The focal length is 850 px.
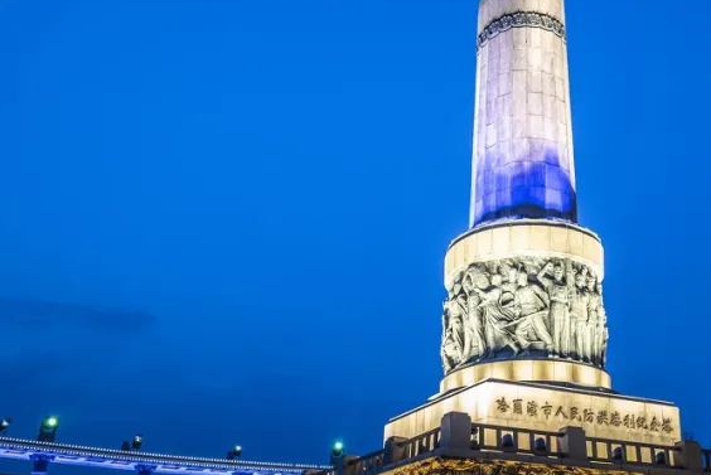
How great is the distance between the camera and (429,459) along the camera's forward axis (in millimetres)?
14002

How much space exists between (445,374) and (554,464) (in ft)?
16.2

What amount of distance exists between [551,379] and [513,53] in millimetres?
8203

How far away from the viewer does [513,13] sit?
20648 millimetres

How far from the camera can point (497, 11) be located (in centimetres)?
2112

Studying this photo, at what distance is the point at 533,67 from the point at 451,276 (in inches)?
217

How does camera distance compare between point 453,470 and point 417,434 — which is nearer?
point 453,470

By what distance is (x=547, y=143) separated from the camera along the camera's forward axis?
1925cm

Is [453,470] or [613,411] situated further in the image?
[613,411]

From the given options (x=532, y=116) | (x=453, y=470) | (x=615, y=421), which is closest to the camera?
(x=453, y=470)

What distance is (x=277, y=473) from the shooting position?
128 ft

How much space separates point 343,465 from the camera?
18.6m

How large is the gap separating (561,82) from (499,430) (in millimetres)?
9363

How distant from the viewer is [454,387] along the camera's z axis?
57.5ft

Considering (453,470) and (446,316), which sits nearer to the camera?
(453,470)

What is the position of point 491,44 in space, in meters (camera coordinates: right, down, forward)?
(3.41, -4.84, 20.90)

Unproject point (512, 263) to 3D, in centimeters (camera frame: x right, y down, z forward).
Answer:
(333, 56, 1768)

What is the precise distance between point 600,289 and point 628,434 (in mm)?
3511

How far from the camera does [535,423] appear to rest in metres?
15.6

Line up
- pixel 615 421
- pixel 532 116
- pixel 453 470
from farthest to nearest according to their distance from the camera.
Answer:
pixel 532 116, pixel 615 421, pixel 453 470

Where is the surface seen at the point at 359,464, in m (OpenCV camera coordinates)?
(0.15, 4.70, 18.04)

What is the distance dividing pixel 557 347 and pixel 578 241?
2.41 metres

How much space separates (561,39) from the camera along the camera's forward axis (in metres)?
20.8
